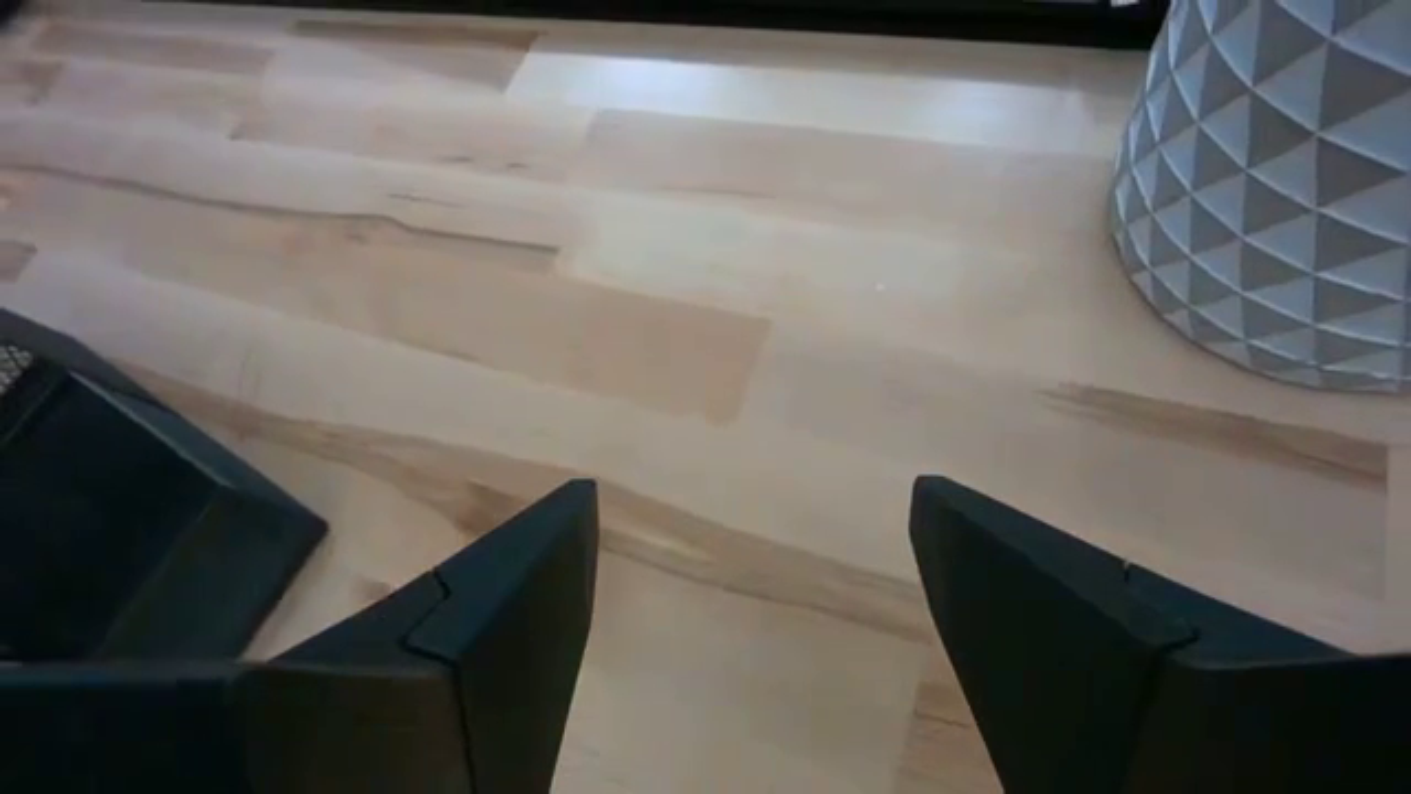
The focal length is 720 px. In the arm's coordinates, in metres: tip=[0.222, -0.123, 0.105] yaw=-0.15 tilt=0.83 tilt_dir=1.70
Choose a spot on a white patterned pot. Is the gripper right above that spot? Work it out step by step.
White patterned pot: at (1262, 186)
Where the gripper would land: (855, 619)
Gap right in the picture ≈ 0.106 m
Gap up in the picture ≈ 0.083 m
Picture right, in the arm's axes = (cos(yaw), sin(yaw)) = (cos(-0.15), sin(-0.15)) = (0.989, -0.149)
Picture up, in the arm's axes = (-sin(yaw), cos(yaw)) = (0.149, 0.989)
Move = gap right × picture right + gap up × picture up = 0.106 × (0.989, -0.149) + 0.083 × (0.149, 0.989) = (0.117, 0.066) m
Goal = tip + move = (0.222, -0.123) + (0.117, 0.066) = (0.339, -0.057) m
Length of the move = √(0.117² + 0.066²) = 0.134 m
Lined up (within 0.02 m)? 0.134 ≥ 0.02, so no
